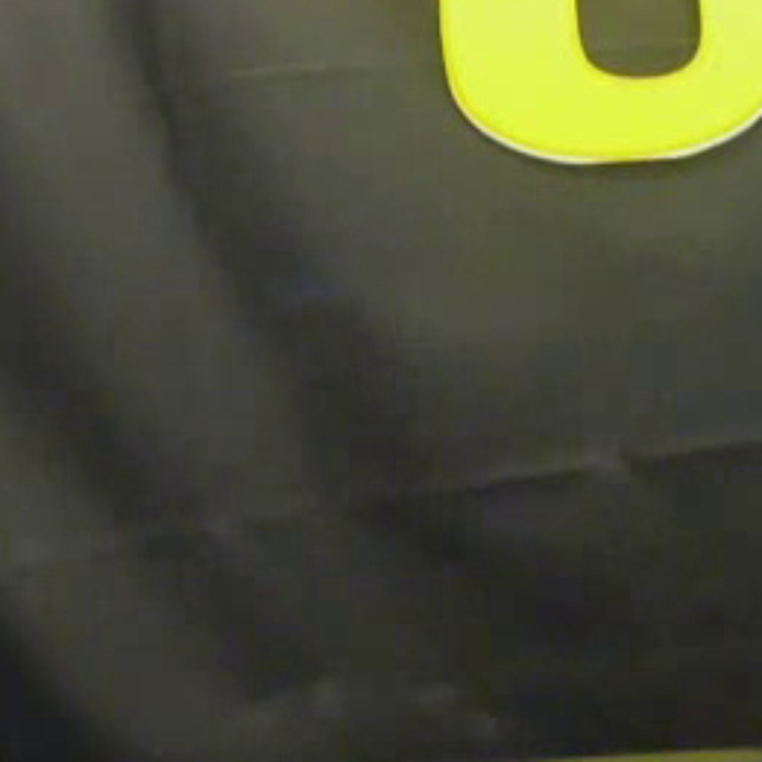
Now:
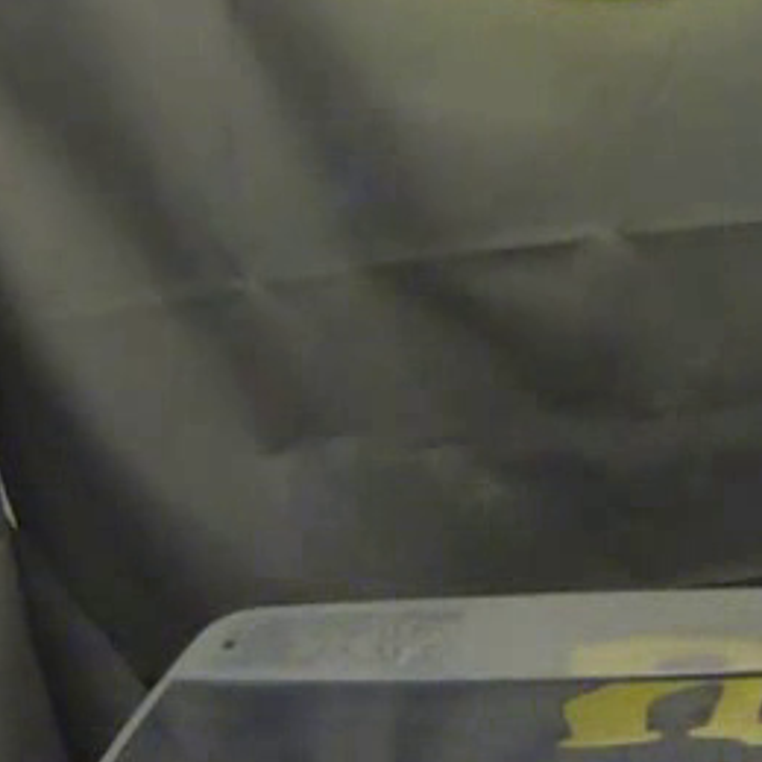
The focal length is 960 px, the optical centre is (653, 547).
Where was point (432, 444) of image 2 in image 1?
[424, 683]
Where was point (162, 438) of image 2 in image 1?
[132, 686]
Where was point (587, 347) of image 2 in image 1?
[589, 579]
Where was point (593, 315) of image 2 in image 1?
[595, 545]
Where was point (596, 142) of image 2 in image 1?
[599, 351]
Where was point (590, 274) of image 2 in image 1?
[592, 501]
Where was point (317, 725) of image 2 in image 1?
out of view
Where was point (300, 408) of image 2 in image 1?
[280, 651]
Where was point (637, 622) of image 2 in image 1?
out of view
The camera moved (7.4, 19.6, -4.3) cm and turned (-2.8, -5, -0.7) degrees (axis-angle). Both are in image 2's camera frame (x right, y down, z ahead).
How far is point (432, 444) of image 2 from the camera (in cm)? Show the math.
Same point in image 1: (424, 683)
Lens distortion: too large to triangulate
Depth by eye ~ 83.7 cm
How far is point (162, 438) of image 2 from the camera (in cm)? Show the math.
Same point in image 1: (132, 686)
Lens distortion: too large to triangulate
Depth by eye ~ 75.1 cm
